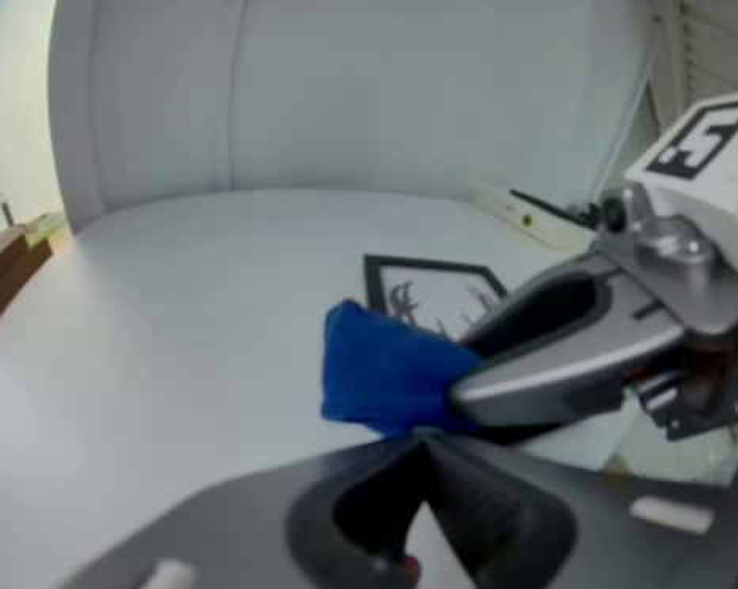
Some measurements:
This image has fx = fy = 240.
<question>Could you figure out which of the cloth at (x=379, y=369) and the spot at pixel (x=344, y=209) is farther away?</question>
<answer>The spot at pixel (x=344, y=209)</answer>
<question>Could you figure out which of the spot at pixel (x=502, y=396) and the spot at pixel (x=493, y=315) is farther away?</question>
<answer>The spot at pixel (x=493, y=315)</answer>
<question>Could you figure out which of the spot at pixel (x=396, y=110) and the spot at pixel (x=631, y=372) is farther away?</question>
<answer>The spot at pixel (x=396, y=110)</answer>
<question>Could you figure out which of the spot at pixel (x=467, y=344) and the spot at pixel (x=311, y=113) is farther away?</question>
<answer>The spot at pixel (x=311, y=113)</answer>
<question>Give an estimate of the distance between the cloth at (x=379, y=369) and the spot at pixel (x=396, y=110).</question>
<answer>60.0 cm</answer>
<question>distance from the spot at pixel (x=311, y=113) to the spot at pixel (x=502, y=396)?</question>
<answer>58.0 cm</answer>
